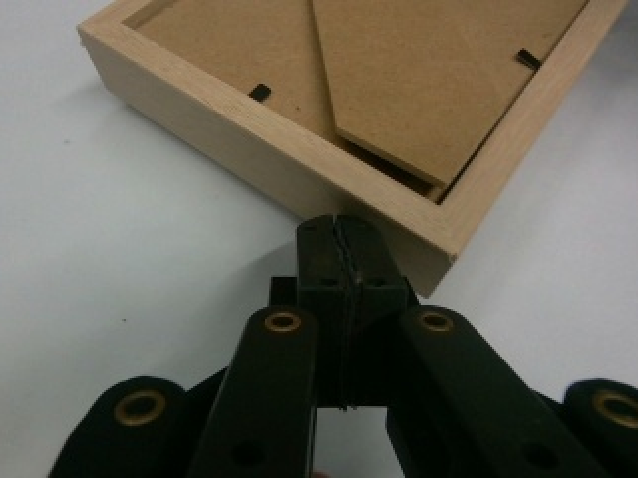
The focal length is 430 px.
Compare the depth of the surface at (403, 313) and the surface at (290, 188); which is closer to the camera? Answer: The surface at (403, 313).
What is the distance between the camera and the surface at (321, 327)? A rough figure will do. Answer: 74 millimetres.
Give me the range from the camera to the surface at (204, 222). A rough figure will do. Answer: 127 millimetres.
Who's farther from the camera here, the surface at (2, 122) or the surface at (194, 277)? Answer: The surface at (2, 122).
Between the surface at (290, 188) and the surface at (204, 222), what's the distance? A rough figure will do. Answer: 30 millimetres.
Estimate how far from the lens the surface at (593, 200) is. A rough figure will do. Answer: 136 millimetres.
